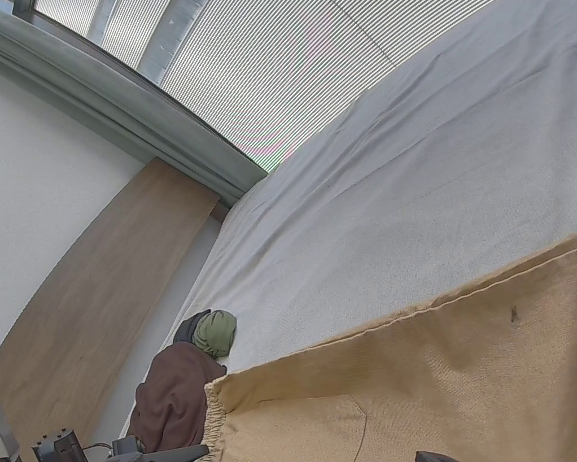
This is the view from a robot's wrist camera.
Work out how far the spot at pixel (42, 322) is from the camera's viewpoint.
29.0 inches.
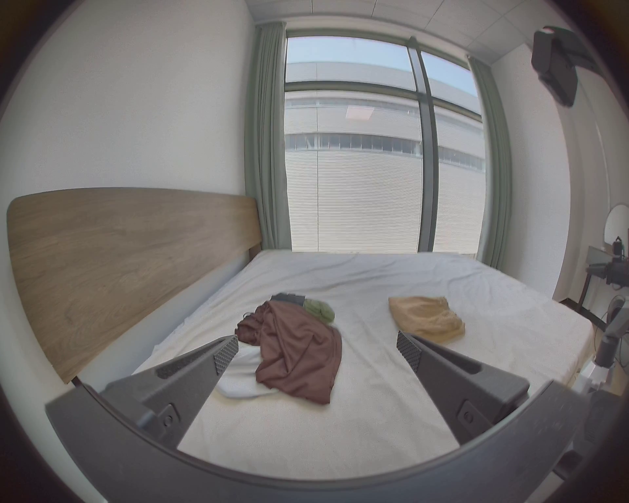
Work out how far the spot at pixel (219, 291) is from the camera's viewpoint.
29.1 inches.
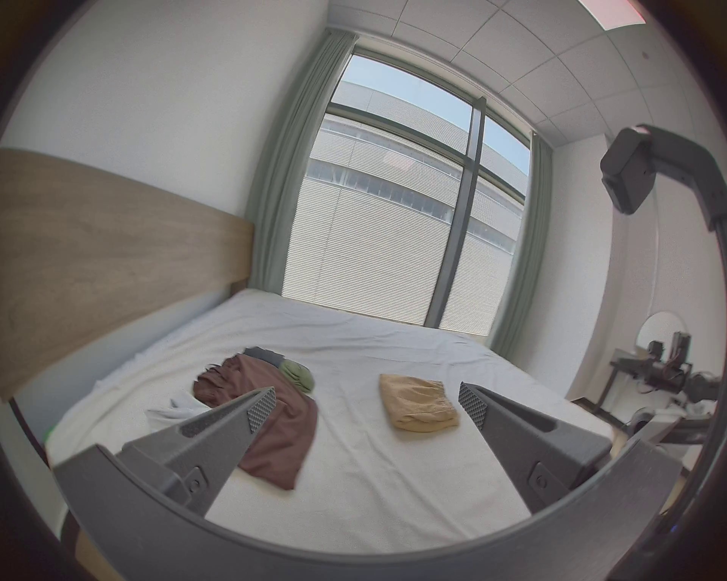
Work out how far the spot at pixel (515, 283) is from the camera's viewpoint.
66.6 inches.
